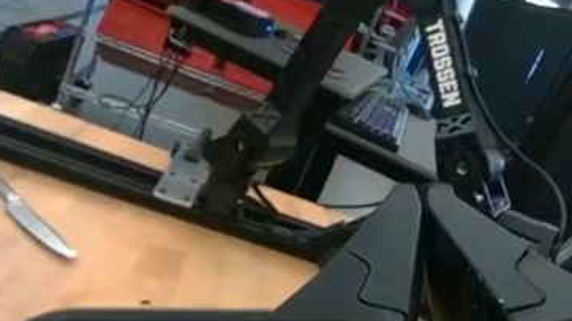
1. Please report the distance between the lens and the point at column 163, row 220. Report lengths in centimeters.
67.3
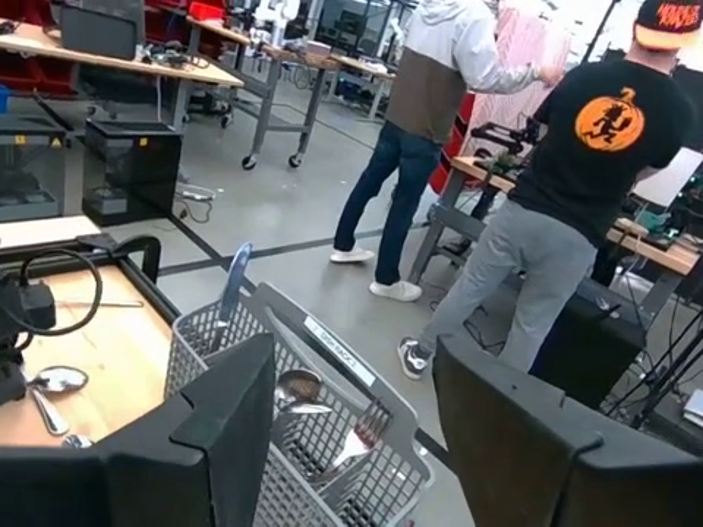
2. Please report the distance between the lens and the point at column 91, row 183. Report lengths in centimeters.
249.0
